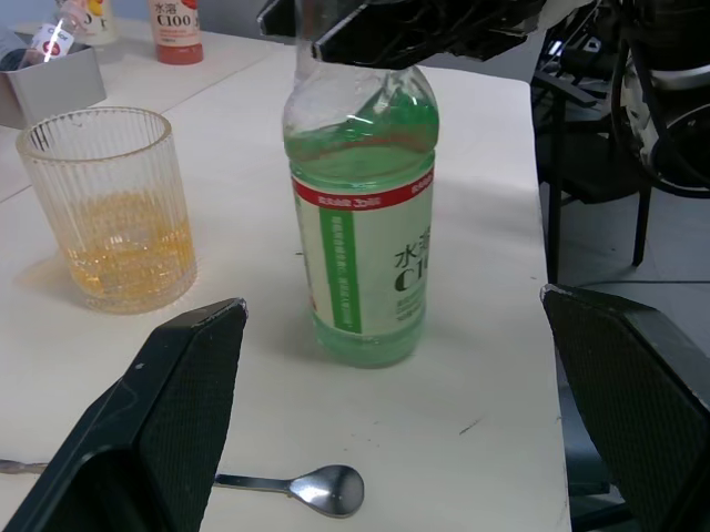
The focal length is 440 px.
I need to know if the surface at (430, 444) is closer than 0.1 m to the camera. No
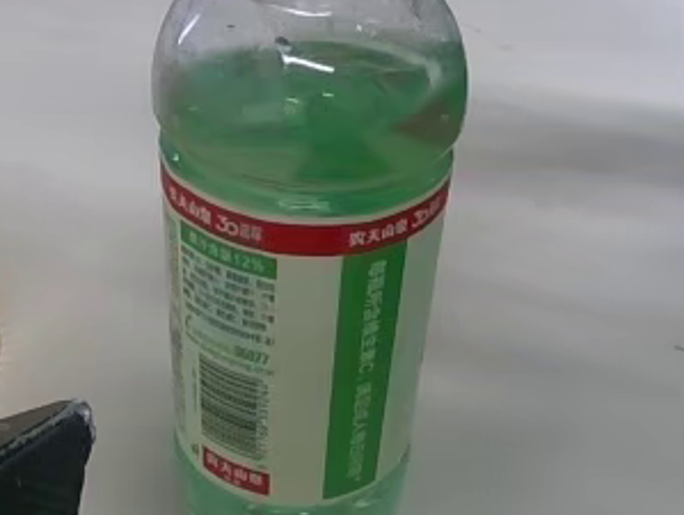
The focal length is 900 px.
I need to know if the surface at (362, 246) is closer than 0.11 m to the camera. No
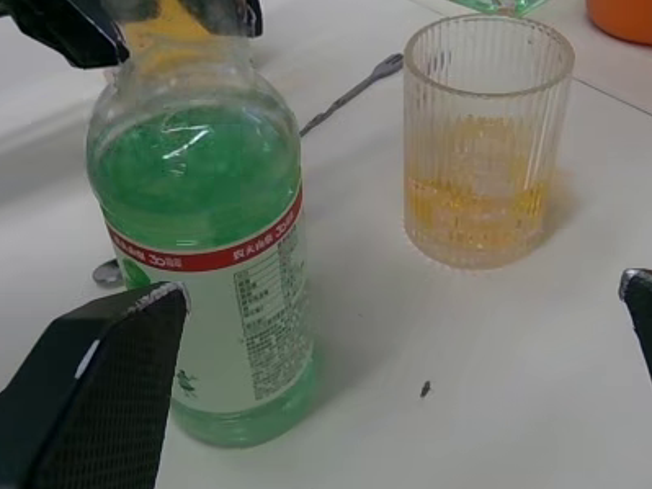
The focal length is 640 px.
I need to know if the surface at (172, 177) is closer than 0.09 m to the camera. No
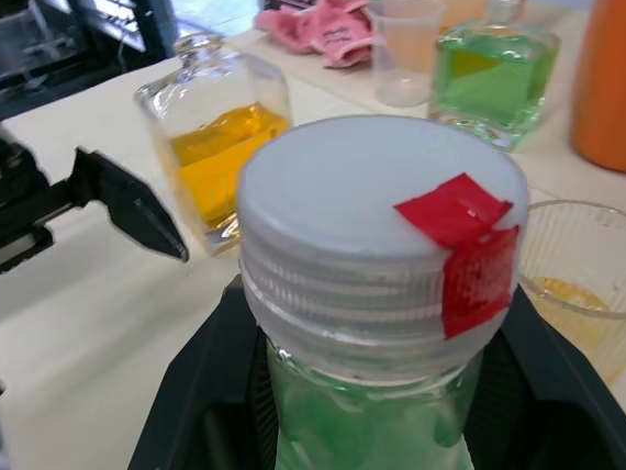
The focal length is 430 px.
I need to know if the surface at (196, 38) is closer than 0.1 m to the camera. No
